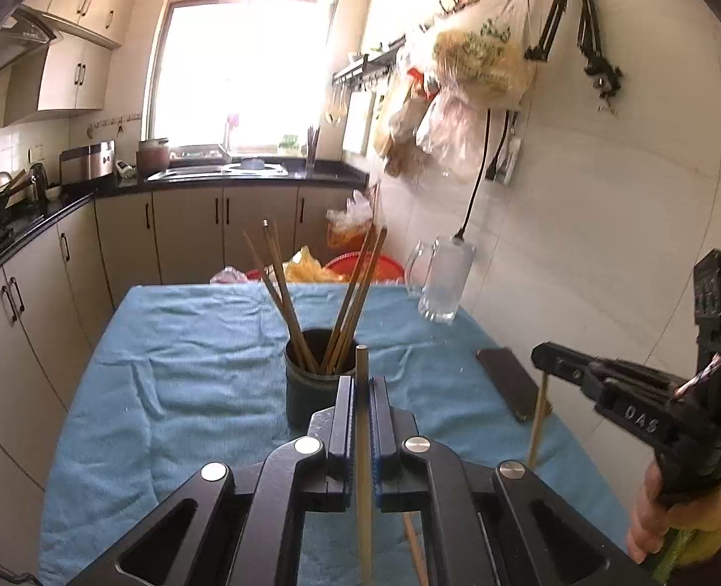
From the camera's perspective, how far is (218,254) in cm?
141.4

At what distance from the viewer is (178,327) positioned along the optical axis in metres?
0.430

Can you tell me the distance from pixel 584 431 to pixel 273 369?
1.896 feet

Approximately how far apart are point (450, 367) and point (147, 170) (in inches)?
71.39

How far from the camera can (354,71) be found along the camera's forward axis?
1.233 meters

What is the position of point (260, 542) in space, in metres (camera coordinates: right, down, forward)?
(-0.020, 0.049, 0.043)

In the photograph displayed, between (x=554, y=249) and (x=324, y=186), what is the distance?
1.137 m

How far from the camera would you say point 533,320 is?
0.580m

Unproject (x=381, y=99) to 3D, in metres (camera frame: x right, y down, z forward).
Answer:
(0.091, -0.865, 1.162)

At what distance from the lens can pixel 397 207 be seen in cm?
117.3

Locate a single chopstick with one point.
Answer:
(363, 471)

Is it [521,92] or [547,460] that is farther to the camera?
[521,92]

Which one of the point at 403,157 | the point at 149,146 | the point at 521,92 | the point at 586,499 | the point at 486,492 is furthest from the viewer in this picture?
the point at 149,146

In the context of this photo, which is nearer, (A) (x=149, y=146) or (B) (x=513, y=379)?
(B) (x=513, y=379)

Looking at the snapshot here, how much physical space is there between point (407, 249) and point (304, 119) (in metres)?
1.294

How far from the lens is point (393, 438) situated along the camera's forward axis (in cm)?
8.2

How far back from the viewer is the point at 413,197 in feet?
3.438

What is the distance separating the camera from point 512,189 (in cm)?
61.5
